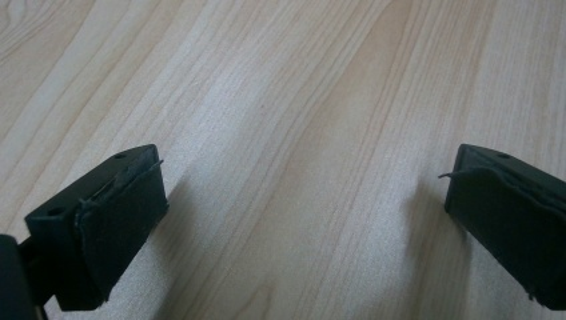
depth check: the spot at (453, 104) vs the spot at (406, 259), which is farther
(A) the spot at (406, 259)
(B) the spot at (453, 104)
B
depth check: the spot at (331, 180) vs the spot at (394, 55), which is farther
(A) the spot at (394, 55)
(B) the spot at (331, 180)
A
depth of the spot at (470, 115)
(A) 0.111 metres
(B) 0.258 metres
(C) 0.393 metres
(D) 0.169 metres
A
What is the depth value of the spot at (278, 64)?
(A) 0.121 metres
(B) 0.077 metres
A
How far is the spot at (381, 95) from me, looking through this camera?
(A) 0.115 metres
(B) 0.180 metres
A
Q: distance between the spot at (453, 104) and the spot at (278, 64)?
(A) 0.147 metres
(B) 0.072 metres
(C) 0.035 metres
B
